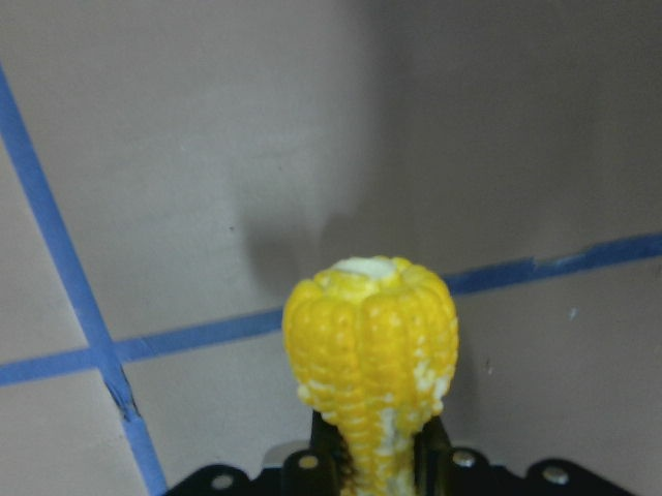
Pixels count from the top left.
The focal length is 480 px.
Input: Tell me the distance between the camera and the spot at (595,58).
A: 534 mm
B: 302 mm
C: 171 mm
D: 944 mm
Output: C
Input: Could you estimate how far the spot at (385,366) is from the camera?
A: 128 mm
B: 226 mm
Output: A
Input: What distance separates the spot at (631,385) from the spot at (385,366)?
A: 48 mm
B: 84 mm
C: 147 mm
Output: C
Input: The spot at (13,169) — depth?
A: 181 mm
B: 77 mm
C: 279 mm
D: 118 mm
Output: A
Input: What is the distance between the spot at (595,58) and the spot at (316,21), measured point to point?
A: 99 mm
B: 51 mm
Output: A
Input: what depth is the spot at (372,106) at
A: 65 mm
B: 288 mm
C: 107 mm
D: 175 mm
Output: D
